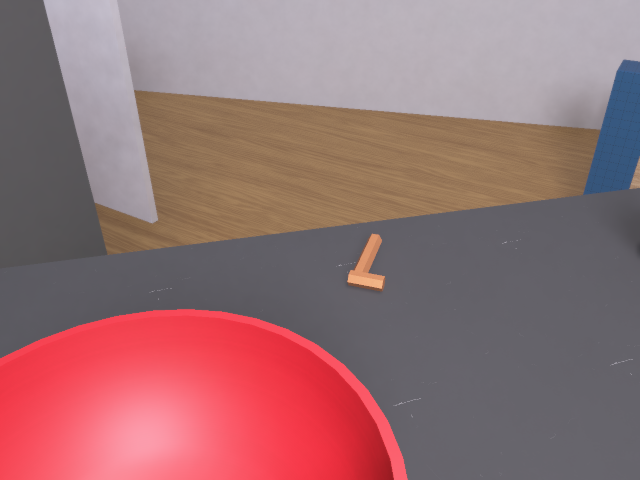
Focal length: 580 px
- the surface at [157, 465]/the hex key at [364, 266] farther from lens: The hex key at [364, 266]
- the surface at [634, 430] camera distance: 20.3cm
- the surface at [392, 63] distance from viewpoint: 365.6cm
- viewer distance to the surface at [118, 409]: 18.3cm
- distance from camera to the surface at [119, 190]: 267.1cm
